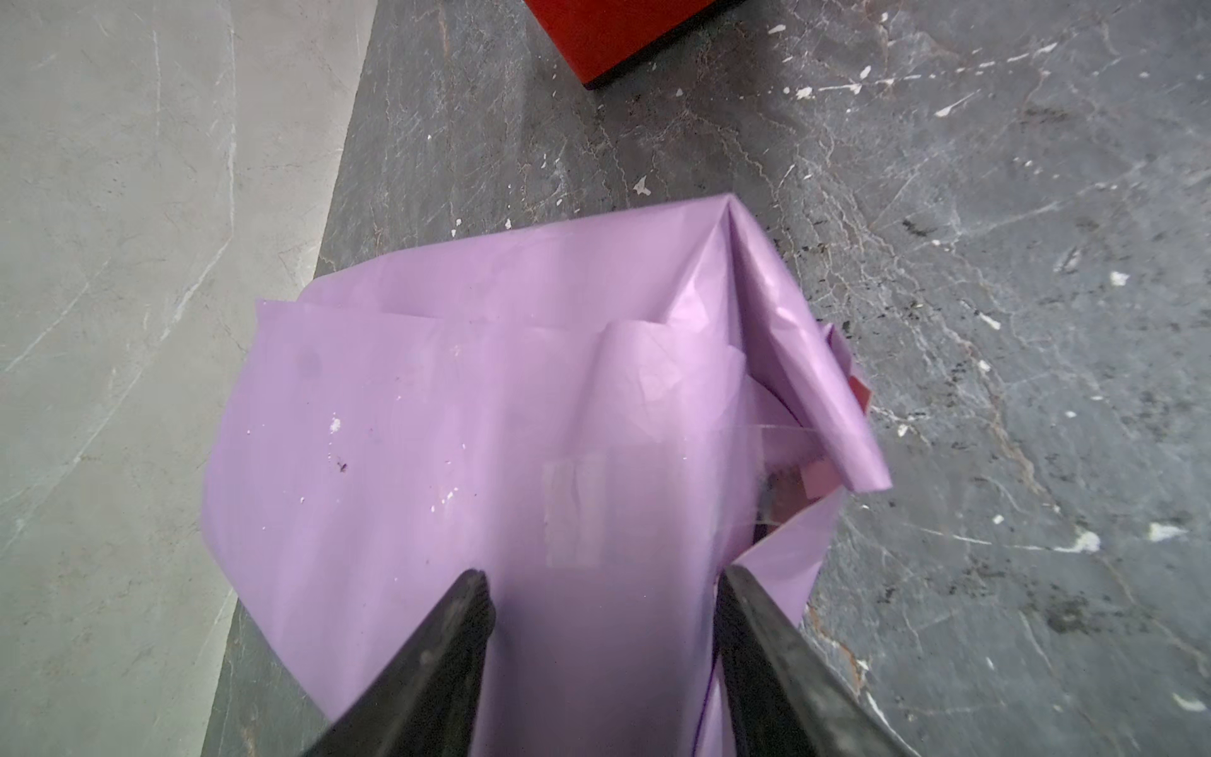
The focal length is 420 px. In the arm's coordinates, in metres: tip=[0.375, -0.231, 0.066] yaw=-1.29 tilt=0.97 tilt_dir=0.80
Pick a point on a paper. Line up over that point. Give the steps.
Paper: at (459, 426)
Where the gripper would land: (601, 604)
Gap right in the image ≈ -0.036 m
Gap up in the image ≈ 0.038 m
Image right, in the arm's axes = (cos(yaw), sin(yaw)) = (cos(-1.29), sin(-1.29)) = (0.277, -0.961)
Image up, in the arm's axes = (-sin(yaw), cos(yaw)) = (0.961, 0.277)
Move = gap right · image right + gap up · image up = -0.036 · (0.277, -0.961) + 0.038 · (0.961, 0.277) = (0.027, 0.045) m
Goal = tip + move = (0.375, -0.231) + (0.027, 0.045) = (0.402, -0.186) m
Distance to move = √(0.027² + 0.045²) = 0.052 m
Already lined up (within 0.02 m)? 0.052 ≥ 0.02, so no
